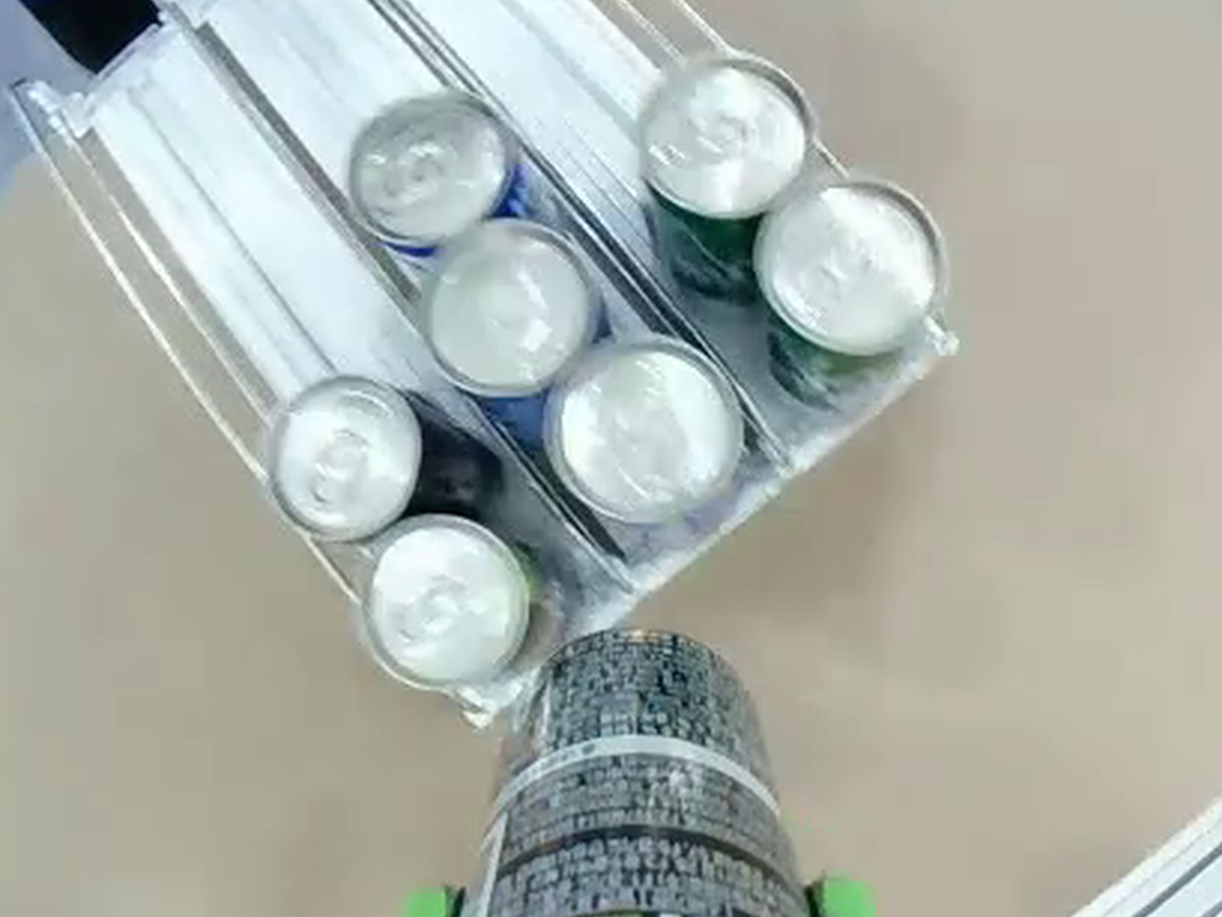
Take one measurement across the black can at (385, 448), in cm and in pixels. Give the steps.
Physical span ≈ 4.3 cm
Edge pixels: (385, 386), (385, 527)
Span in pixels = 527 − 386 = 141 px
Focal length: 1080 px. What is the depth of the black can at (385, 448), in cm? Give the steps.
Depth = focal length × physical span ÷ span in pixels = 1080 × 4.3 ÷ 141 = 32.9 cm
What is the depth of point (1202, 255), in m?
0.41
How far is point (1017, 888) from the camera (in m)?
0.42
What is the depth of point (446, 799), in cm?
44.5
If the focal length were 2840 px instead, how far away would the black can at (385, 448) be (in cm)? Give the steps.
Depth = focal length × physical span ÷ span in pixels = 2840 × 4.3 ÷ 141 = 86.6 cm
